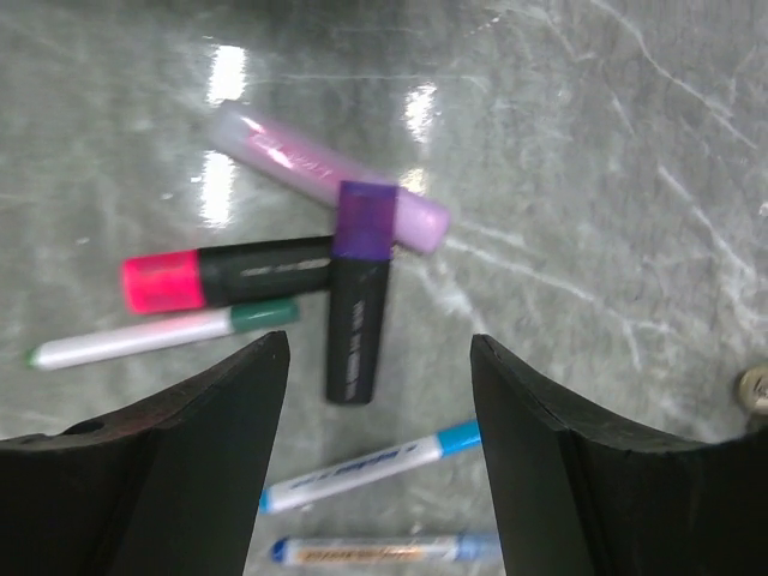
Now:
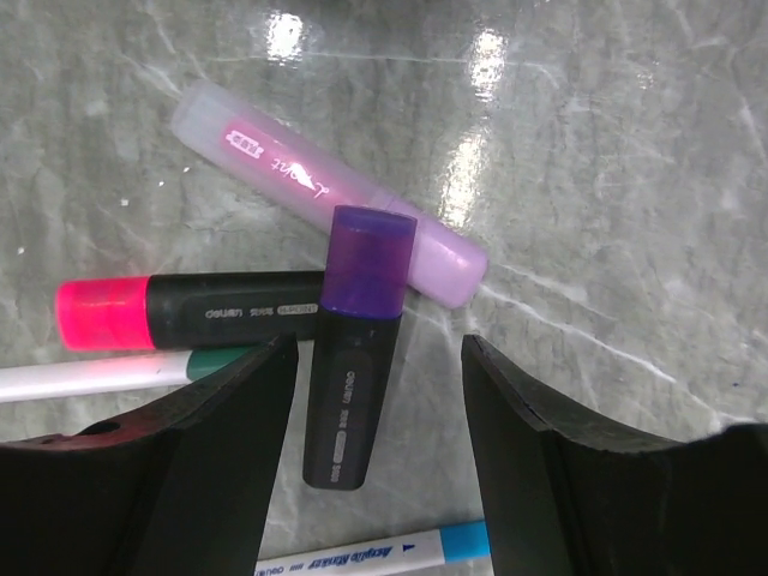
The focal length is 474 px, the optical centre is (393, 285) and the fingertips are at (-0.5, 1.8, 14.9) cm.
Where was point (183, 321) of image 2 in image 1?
[225, 280]
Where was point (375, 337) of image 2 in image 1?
[376, 273]
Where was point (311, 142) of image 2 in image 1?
[312, 140]
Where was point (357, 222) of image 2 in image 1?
[356, 189]
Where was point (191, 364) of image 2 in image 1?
[232, 316]
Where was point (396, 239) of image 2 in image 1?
[385, 199]
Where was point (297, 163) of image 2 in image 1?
[305, 154]
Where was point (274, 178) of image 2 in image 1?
[289, 166]
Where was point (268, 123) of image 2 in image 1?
[280, 127]
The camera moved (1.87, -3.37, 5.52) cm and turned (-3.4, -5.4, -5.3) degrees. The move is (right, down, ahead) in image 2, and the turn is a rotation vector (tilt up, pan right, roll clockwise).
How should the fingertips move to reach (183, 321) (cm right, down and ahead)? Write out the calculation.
Match in image 1: (225, 280)
Lens distortion: small
Corrected for the turn = (225, 280) rotated by (3.4, 5.4, 5.3) degrees = (276, 239)
Disparity in x = 276 - 183 = 93 px
Pixels from centre = 276 - 393 = -117 px
Depth = (focal length * move right - pixels from centre * move ahead) / disparity = (474 * 1.87 - (-117) * 5.52) / 93 = (886.38 - (-645.84)) / 93 = 1532.22 / 93 = 16.5 cm
Right of the camera = (x - centre x) * depth / focal length = (183 - 393) * 16.5 / 474 = -7.3 cm
Down from the camera = (y - centre y) * depth / focal length = (321 - 285) * 16.5 / 474 = 1.3 cm
From the fingertips = (right, down, depth) - fingertips = (-7.3, 1.3, 16.5) - (-0.5, 1.8, 14.9) = (-6.8, -0.5, 1.6) cm
If I closed now, would that point be between the fingertips? no
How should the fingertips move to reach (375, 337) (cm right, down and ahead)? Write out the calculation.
Match in image 1: (376, 273)
Lens distortion: small
Corrected for the turn = (376, 273) rotated by (3.4, 5.4, 5.3) degrees = (423, 245)
Disparity in y = 245 - 337 = -92 px
Pixels from centre = 245 - 285 = -40 px
Depth = (focal length * move down - pixels from centre * move ahead) / disparity = (474 * (-3.37) - (-40) * 5.52) / (-92) = (-1597.38 - (-220.8)) / (-92) = -1376.58 / (-92) = 15.0 cm
Right of the camera = (x - centre x) * depth / focal length = (375 - 393) * 15.0 / 474 = -0.6 cm
Down from the camera = (y - centre y) * depth / focal length = (337 - 285) * 15.0 / 474 = 1.6 cm
From the fingertips = (right, down, depth) - fingertips = (-0.6, 1.6, 15.0) - (-0.5, 1.8, 14.9) = (-0.1, -0.2, 0.1) cm
If I closed now, would that point be between the fingertips? yes
